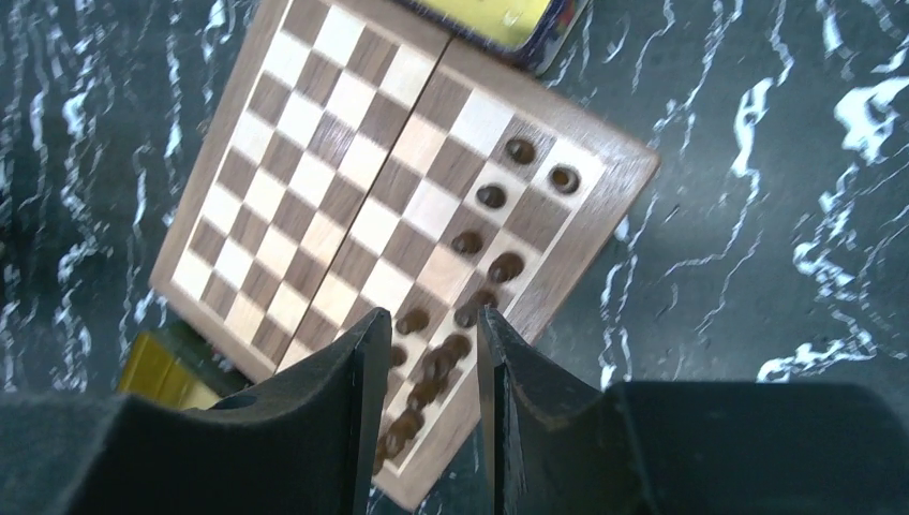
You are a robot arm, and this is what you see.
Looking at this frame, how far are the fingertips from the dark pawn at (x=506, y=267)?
That's about 12.9 cm.
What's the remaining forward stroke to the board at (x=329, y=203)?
15.6 cm more.
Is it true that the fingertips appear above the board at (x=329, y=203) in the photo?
No.
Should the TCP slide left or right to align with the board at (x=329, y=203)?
I'm going with left.
